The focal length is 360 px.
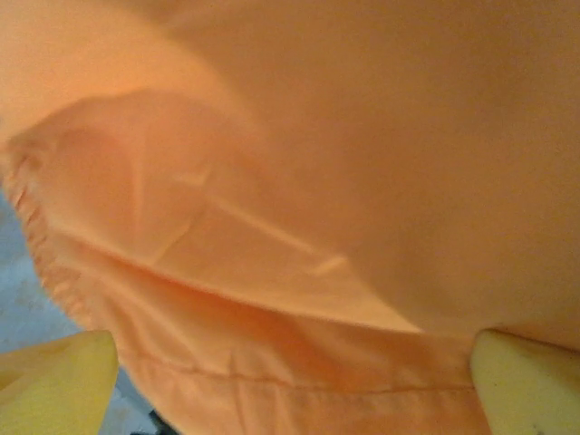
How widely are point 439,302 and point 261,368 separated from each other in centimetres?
6.8

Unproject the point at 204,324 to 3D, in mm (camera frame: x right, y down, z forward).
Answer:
(-34, 42, 134)

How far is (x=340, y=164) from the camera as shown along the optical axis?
0.301 feet

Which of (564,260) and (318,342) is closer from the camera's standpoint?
(564,260)

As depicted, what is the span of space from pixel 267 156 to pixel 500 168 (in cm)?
5.9

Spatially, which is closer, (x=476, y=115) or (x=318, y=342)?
(x=476, y=115)

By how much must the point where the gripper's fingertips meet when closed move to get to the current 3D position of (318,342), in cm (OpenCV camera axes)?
(0.8, 0.7, 2.4)

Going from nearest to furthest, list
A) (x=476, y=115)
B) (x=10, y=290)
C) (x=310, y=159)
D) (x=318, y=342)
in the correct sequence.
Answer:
(x=476, y=115) < (x=310, y=159) < (x=318, y=342) < (x=10, y=290)

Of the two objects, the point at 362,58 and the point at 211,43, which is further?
the point at 211,43

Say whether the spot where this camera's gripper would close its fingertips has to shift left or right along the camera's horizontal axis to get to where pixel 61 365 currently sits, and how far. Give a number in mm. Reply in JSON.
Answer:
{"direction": "left", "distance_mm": 49}

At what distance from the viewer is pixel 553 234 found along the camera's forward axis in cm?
7.2

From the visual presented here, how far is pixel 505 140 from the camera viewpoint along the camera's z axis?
7.0cm

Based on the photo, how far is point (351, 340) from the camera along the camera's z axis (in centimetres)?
11.2

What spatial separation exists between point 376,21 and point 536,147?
0.04 m

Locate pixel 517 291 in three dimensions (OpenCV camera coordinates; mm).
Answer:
(52, 18, 82)

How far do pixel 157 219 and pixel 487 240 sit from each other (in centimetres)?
10.8

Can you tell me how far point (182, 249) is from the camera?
13.0cm

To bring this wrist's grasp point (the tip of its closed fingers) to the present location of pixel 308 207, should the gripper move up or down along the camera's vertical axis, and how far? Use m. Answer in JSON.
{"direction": "up", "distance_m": 0.037}

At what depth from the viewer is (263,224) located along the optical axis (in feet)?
0.37

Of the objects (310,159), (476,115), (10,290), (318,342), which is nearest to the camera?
(476,115)

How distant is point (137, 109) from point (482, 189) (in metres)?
0.11

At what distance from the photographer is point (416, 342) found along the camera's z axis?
10.3cm

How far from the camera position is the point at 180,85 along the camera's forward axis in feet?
0.36

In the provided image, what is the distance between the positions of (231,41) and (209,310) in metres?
0.09

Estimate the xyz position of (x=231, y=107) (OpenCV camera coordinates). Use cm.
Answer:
(-1.8, -3.1, 10.4)

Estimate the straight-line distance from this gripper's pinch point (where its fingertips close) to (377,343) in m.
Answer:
0.03

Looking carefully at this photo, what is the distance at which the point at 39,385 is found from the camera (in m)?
0.07
